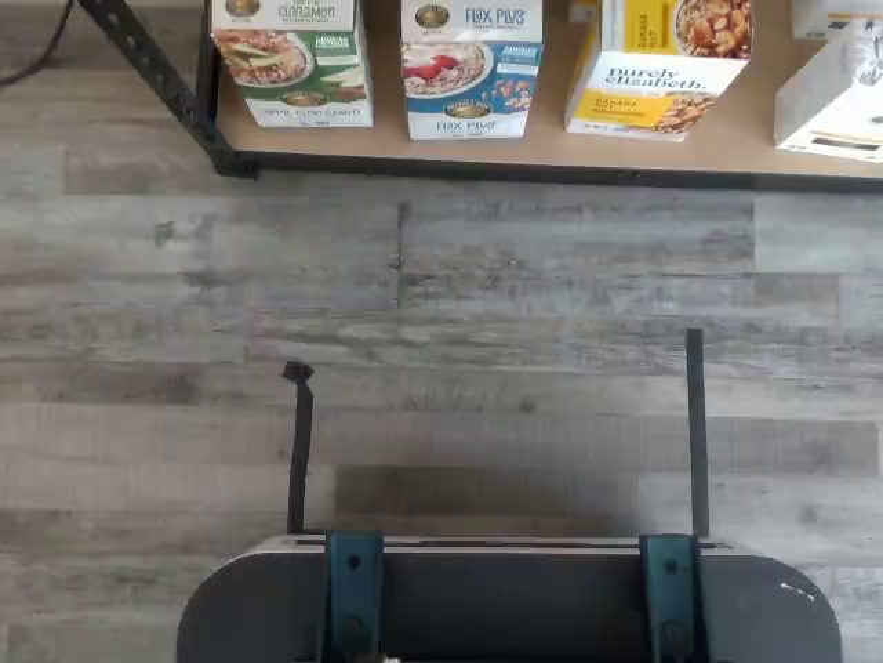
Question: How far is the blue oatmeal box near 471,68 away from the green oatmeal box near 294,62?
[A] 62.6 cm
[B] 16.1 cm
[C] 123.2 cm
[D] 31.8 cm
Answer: B

